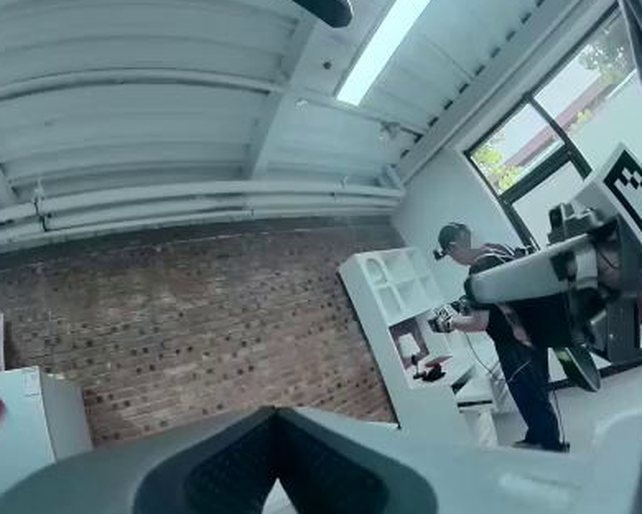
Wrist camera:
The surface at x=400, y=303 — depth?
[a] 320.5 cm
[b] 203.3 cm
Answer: b
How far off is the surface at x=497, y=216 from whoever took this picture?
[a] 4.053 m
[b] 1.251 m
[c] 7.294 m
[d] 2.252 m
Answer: d
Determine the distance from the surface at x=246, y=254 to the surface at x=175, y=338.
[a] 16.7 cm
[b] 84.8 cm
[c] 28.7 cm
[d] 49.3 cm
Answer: b
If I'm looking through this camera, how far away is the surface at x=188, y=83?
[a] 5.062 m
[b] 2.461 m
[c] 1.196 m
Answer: c
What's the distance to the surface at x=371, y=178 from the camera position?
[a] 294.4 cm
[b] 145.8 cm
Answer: a
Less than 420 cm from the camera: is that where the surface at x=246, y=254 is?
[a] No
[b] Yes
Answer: b
